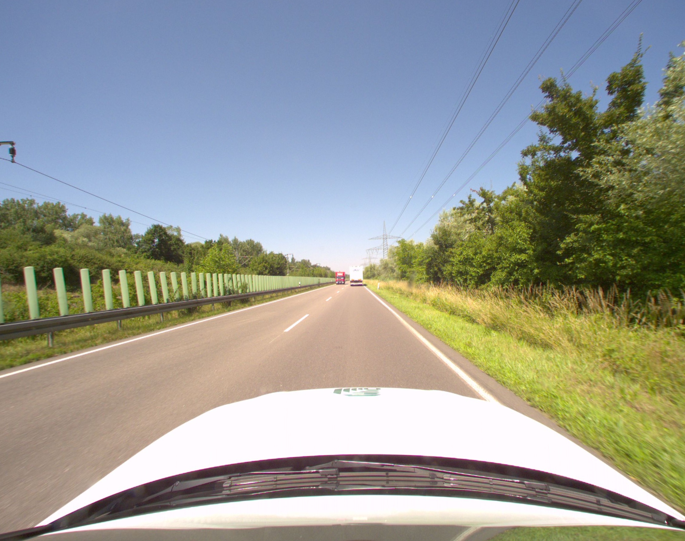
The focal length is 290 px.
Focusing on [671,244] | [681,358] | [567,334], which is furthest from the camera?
[671,244]

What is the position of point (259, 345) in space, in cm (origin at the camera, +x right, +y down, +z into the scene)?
(-196, 175, 691)

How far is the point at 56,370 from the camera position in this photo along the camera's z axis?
5.28 m

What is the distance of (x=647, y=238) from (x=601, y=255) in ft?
3.26

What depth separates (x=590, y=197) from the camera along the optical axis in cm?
853

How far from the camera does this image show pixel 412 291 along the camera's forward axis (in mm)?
21233

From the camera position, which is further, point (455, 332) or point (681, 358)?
point (455, 332)

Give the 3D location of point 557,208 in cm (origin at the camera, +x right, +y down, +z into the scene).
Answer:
(824, -234, 1091)

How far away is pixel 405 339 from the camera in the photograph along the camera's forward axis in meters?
7.16

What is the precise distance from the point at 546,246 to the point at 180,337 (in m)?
13.1

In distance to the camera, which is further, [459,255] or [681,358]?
[459,255]

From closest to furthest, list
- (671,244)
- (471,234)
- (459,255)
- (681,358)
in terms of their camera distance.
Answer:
(681,358)
(671,244)
(471,234)
(459,255)

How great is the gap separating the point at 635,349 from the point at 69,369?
946cm

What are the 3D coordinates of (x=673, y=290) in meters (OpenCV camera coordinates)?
(7.60, 0.45, 6.39)

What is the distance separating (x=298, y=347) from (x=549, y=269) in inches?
383

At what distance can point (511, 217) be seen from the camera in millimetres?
12796

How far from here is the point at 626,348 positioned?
4.56 m

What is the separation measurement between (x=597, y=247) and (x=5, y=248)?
186 ft

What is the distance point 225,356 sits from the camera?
5908 millimetres

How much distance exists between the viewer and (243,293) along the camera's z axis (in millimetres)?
18652

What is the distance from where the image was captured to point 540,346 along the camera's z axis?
6151mm

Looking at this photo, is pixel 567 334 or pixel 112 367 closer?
pixel 112 367

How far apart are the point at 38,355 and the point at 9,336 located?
62 cm
